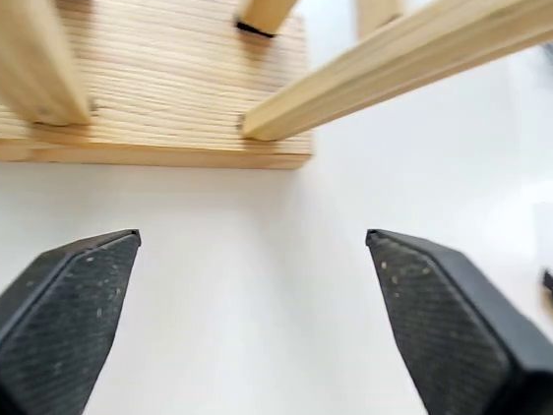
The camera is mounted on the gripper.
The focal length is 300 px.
13 cm — is pixel (77, 280) closer than that to the camera? (Y/N)
Y.
How far away from the viewer does pixel (536, 407) sit?
4.7 cm.
Quick one: pixel (377, 271) or pixel (444, 306), which is farther out from the camera?
Pixel (377, 271).
How far does pixel (471, 294) lie from the point of view of this shot?
5.8 cm.
What's the camera's distance to pixel (413, 345)?
7.1 cm.
Give the depth of pixel (98, 365) relative to the camera.
7.1 cm.
